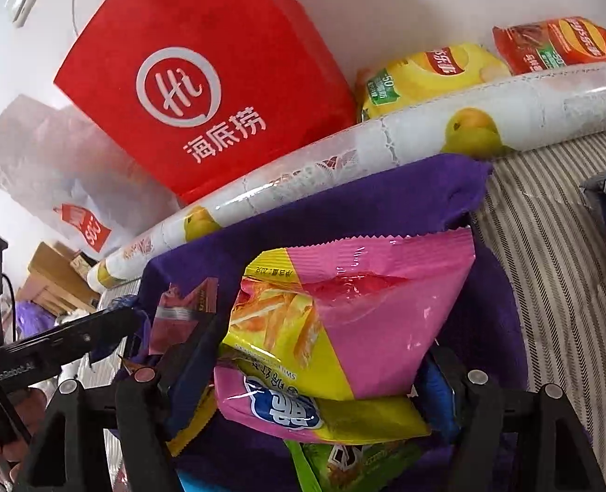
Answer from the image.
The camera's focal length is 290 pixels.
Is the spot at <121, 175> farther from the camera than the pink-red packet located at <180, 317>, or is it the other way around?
The spot at <121, 175>.
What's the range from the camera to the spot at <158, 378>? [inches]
Approximately 2.8 inches.
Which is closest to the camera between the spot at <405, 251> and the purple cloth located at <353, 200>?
The spot at <405, 251>.
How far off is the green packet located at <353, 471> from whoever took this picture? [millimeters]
Approximately 92 millimeters.
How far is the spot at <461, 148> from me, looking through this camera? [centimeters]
Approximately 16.9 centimeters.
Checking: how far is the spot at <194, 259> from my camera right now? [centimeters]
Approximately 28.3 centimeters.
